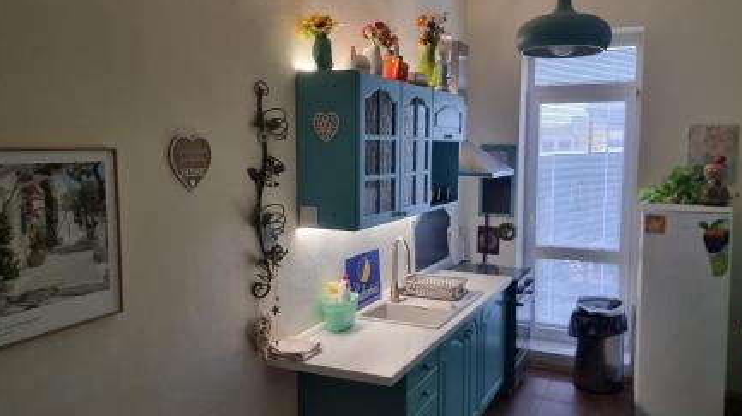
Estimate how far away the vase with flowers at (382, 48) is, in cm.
282.4
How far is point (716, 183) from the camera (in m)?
3.572
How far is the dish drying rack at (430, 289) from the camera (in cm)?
331.1
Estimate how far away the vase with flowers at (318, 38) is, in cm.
245.3
